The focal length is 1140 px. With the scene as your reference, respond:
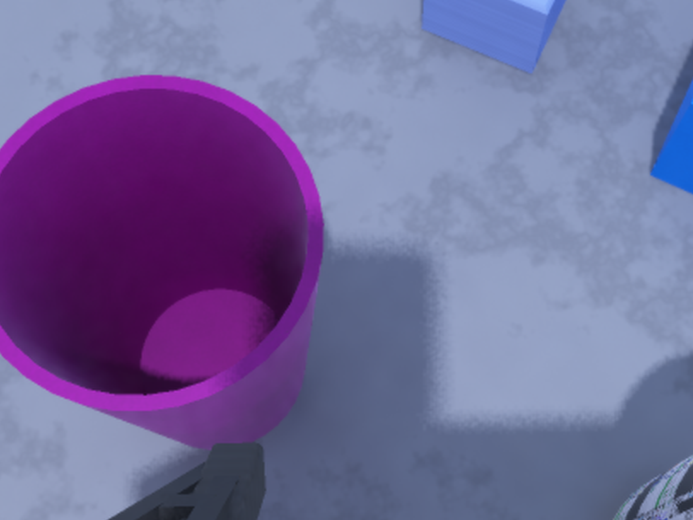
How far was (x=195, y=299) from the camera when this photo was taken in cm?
32.1

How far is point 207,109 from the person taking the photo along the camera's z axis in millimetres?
234

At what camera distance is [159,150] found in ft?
0.826

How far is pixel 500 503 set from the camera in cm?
30.4

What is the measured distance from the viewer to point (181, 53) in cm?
35.1

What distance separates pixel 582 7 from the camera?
352 mm

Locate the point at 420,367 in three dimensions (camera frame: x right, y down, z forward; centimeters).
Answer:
(2.1, 3.0, 31.7)

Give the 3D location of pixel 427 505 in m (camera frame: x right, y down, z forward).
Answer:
(0.022, 0.066, 0.304)

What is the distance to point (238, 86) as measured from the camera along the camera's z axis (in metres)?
0.347

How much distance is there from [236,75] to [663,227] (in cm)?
13.5

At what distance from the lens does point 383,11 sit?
354 millimetres
